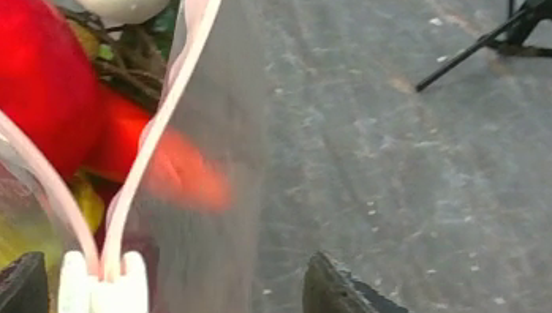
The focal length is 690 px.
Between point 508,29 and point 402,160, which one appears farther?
point 508,29

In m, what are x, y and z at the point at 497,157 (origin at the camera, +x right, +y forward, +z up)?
(0.168, 0.553, -0.001)

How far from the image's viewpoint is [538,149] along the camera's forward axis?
1.866 ft

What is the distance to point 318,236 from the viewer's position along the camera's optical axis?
1.528 ft

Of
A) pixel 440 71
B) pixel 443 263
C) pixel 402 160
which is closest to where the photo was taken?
pixel 443 263

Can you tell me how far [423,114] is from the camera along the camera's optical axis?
22.13 inches

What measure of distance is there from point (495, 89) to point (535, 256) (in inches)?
6.28

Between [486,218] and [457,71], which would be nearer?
[486,218]

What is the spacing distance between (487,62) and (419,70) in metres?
0.068

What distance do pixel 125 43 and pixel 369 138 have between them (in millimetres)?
313

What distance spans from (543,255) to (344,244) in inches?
5.74

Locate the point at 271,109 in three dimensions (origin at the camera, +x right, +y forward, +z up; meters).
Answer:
(-0.005, 0.524, 0.035)

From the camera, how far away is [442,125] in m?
0.559

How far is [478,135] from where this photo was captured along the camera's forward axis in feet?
1.845

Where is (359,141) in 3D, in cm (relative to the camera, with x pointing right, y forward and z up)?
(6.1, 52.7, 1.1)

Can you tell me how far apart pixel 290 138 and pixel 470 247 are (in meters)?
0.147

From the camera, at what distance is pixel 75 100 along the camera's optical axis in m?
0.203

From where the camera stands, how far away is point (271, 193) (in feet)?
1.568

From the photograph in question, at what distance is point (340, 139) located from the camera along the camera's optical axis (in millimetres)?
524

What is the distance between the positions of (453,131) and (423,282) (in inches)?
5.63

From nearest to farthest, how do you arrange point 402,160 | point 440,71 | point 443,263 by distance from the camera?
point 443,263 < point 402,160 < point 440,71

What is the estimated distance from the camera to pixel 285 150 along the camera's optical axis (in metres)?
0.503
